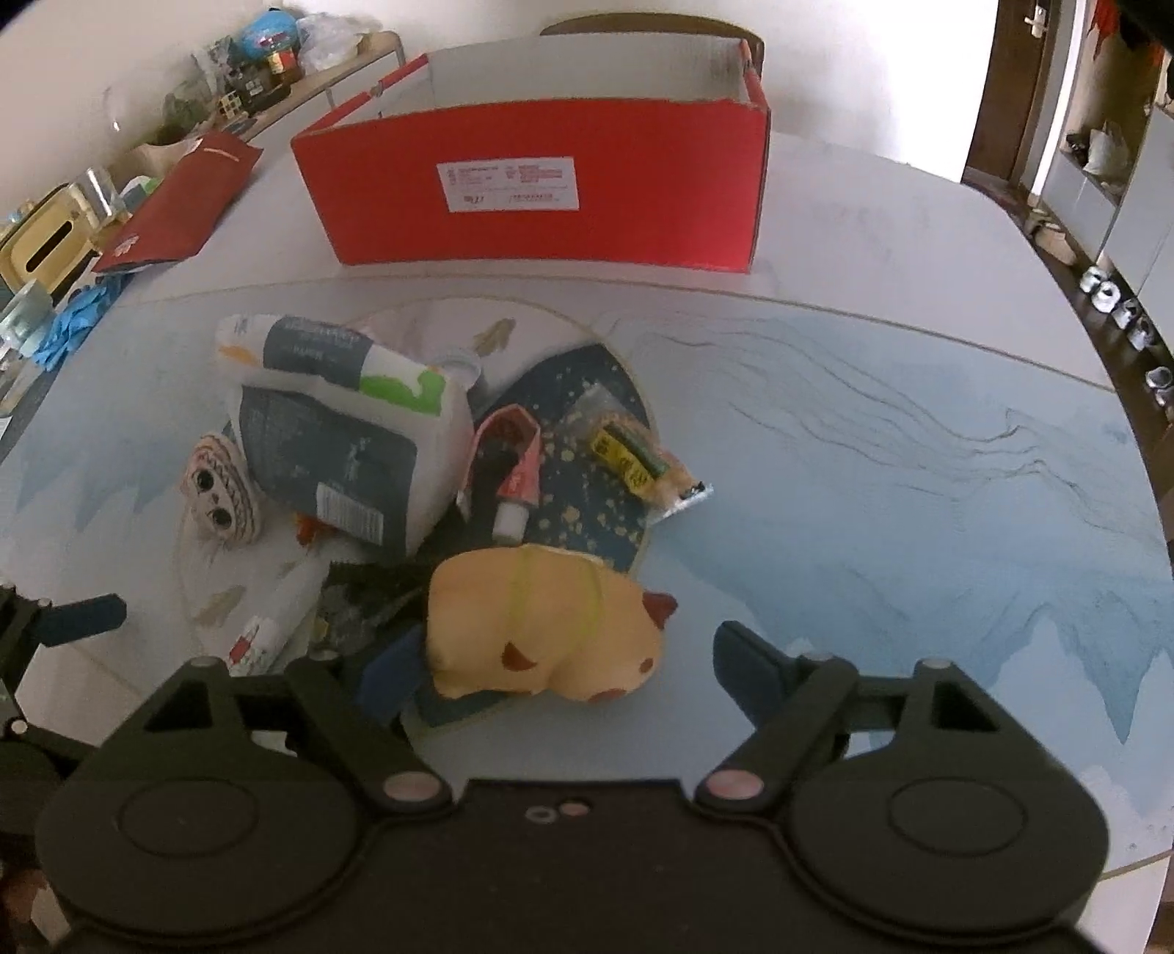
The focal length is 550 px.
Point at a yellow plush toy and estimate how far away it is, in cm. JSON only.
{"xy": [544, 632], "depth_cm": 12.9}
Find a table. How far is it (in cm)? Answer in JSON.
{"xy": [881, 456], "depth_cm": 21.8}
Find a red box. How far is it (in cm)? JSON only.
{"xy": [544, 191], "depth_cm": 26.7}
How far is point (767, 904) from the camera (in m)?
0.038
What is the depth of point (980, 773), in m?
0.048
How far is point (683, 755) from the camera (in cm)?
16.5
